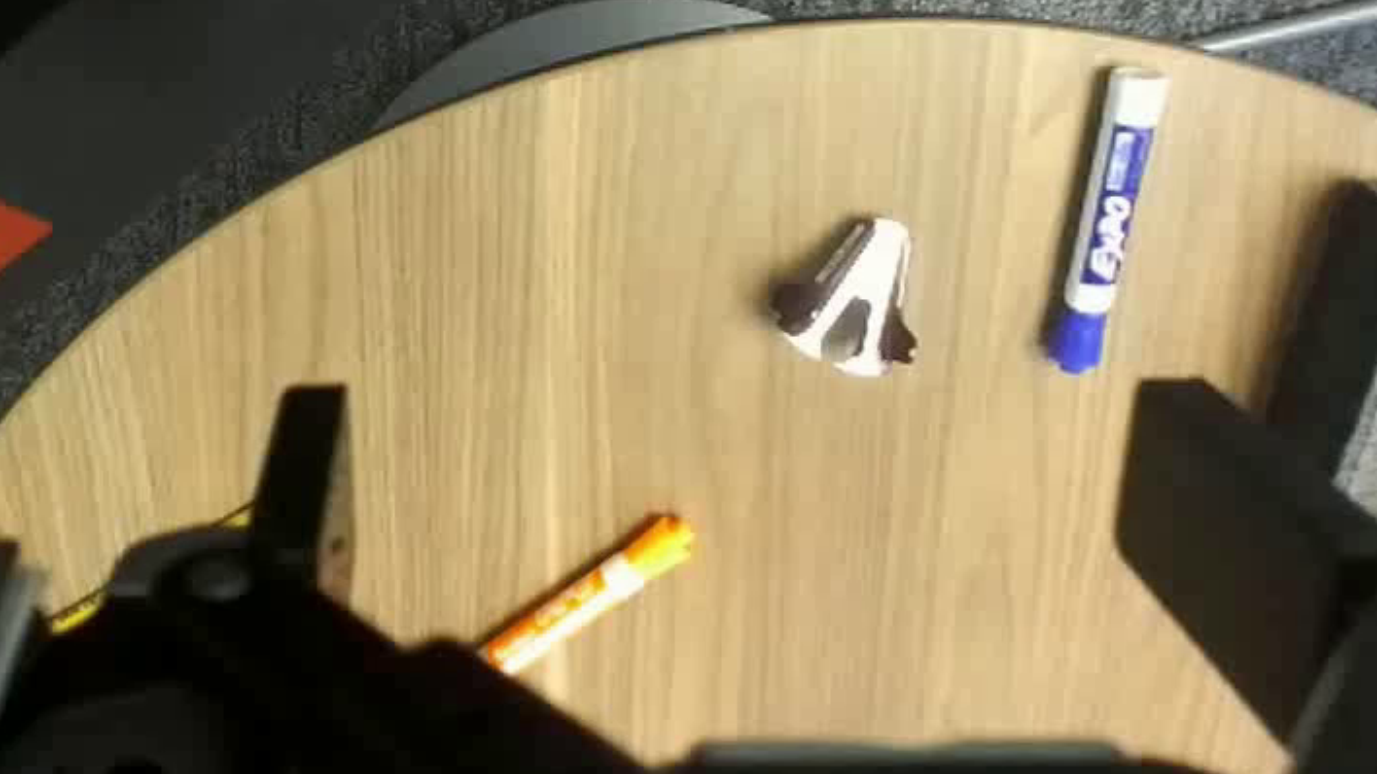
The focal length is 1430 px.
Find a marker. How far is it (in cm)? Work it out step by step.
Position in the image: (1140, 92)
Edge pixels: (1070, 374), (1142, 71)
Size in the image = sqrt((1142 - 1070)**2 + (374 - 71)**2) = 311 px
Physical size ~ 11.9 cm
Distance from the camera = focal length * physical size / size in the image = 1430 * 11.9 / 311 = 54.7 cm
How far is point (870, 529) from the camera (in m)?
0.601
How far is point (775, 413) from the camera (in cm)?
57.9
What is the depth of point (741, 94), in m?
0.524
